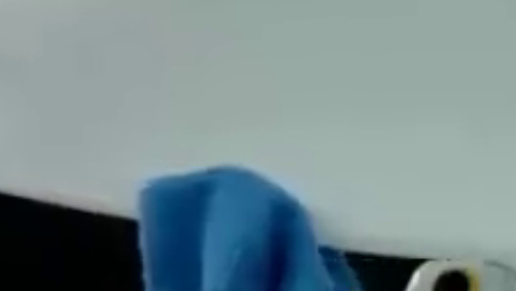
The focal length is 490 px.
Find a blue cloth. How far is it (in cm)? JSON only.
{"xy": [238, 271], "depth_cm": 10.7}
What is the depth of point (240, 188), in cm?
12.2
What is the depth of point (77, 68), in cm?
20.8
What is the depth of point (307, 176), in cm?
14.4
